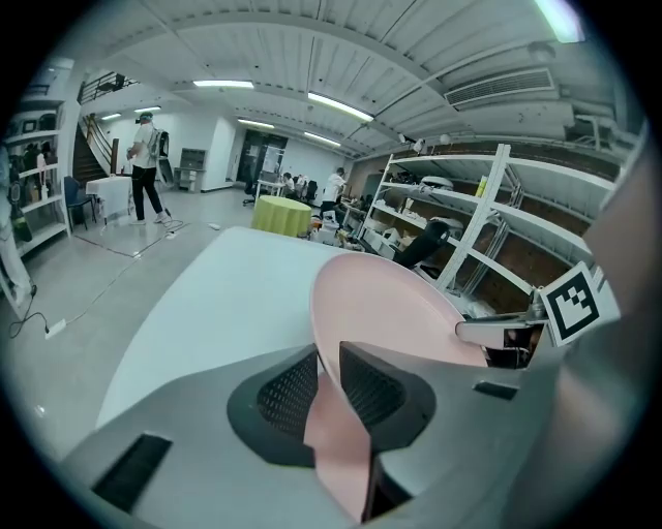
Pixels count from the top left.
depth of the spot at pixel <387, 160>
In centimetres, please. 377.5cm
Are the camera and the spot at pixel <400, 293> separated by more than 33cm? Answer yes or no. no
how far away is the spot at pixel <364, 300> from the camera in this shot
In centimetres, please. 18.6cm
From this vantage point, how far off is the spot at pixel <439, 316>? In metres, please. 0.193m
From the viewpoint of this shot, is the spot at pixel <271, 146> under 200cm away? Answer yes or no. no
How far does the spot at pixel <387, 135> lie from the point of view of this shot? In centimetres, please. 296.0cm
